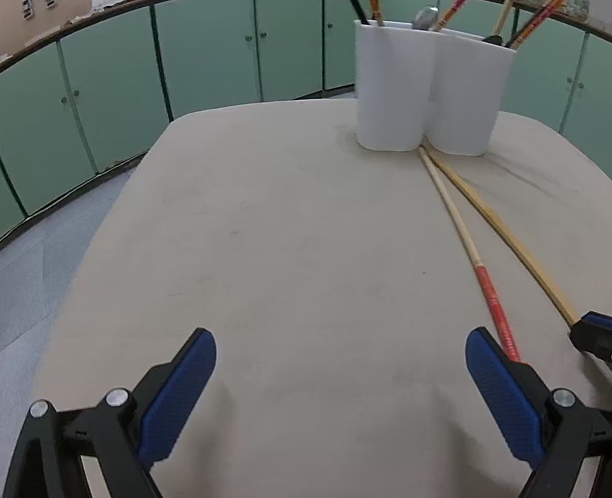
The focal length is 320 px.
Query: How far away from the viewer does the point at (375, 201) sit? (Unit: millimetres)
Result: 235 mm
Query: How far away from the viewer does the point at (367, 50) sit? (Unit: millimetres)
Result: 226 mm
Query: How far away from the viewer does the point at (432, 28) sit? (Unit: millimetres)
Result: 230 mm
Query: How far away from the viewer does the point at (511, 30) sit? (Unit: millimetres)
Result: 1033 mm
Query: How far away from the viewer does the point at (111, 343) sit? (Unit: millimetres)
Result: 158 mm
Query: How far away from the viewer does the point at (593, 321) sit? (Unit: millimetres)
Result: 123 mm
